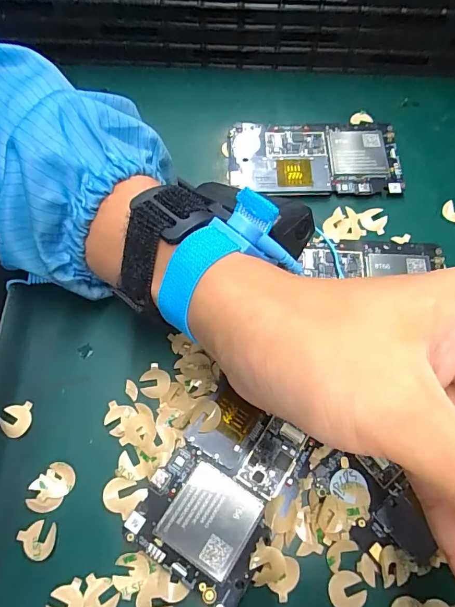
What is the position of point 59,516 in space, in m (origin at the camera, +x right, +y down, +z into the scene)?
(-0.086, 0.110, 0.210)

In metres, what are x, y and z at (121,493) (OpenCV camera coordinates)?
(-0.055, 0.100, 0.214)

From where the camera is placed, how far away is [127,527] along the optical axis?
0.20 metres

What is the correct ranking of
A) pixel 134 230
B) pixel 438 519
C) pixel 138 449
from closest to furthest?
pixel 438 519
pixel 134 230
pixel 138 449

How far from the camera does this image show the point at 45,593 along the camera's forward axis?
19.6 cm

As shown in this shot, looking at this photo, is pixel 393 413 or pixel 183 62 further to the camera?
pixel 183 62

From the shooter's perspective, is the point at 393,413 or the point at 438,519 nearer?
the point at 393,413

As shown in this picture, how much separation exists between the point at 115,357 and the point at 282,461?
11.4cm

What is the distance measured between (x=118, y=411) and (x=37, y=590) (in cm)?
9.0

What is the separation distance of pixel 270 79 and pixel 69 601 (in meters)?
0.39

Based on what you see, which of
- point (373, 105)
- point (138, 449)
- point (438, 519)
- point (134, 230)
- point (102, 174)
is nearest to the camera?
point (438, 519)

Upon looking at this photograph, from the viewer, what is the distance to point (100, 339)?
0.25 meters

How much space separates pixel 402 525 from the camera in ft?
0.66

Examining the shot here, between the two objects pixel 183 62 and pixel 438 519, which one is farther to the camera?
pixel 183 62

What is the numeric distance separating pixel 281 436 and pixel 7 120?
0.23m

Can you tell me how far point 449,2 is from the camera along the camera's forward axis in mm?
302

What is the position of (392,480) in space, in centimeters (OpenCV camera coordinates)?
(8.8, 9.5, 21.3)

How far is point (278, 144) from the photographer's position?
12.35 inches

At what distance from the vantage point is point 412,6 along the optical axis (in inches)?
11.99

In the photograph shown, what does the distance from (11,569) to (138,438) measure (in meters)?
0.08

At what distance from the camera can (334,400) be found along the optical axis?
0.389ft

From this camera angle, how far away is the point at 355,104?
332 mm

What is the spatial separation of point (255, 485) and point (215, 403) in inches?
1.89
